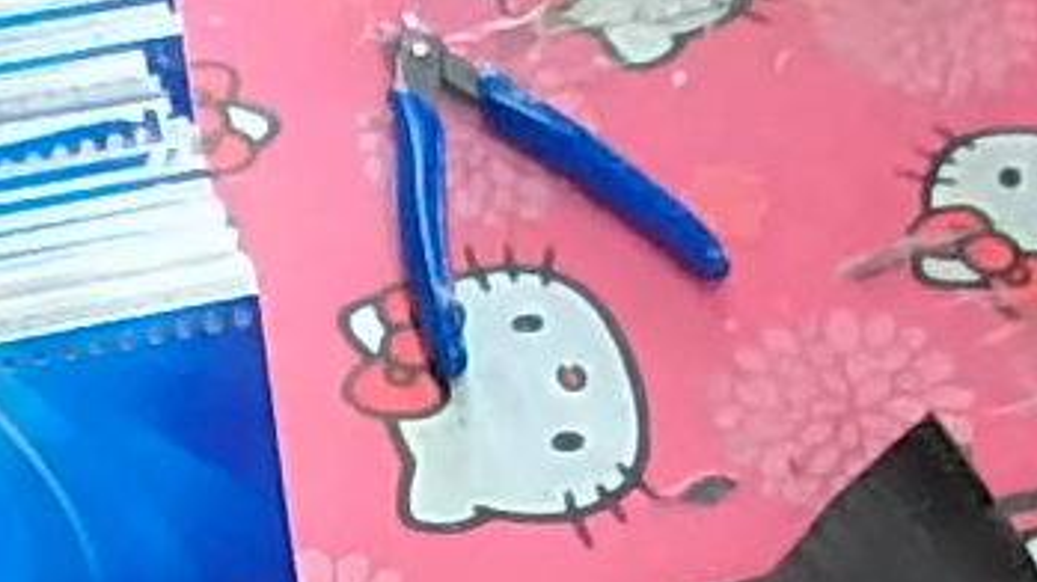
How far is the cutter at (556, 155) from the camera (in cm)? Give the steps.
Edge pixels: (442, 41), (442, 392)
Real size across the view ≈ 9.8 cm
Size in pixels = 392 - 41 = 351 px
Focal length ≈ 1690 px
Depth = focal length · real size / size in pixels = 1690 · 9.8 / 351 = 47.2 cm
